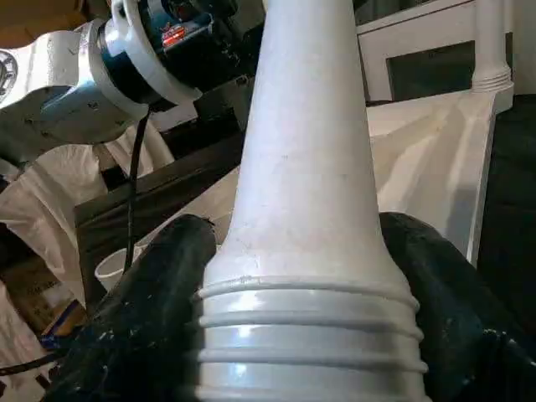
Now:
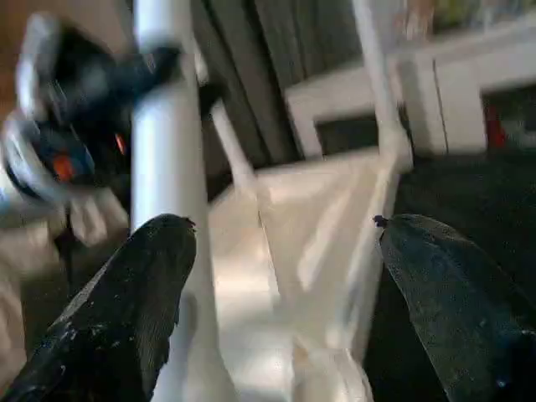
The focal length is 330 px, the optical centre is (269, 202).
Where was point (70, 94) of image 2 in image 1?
out of view
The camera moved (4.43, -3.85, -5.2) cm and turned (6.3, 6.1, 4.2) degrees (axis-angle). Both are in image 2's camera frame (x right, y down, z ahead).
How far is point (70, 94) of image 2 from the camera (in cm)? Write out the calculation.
Same point in image 1: out of view, so can't triangulate
Depth by eye ≈ 20.6 cm
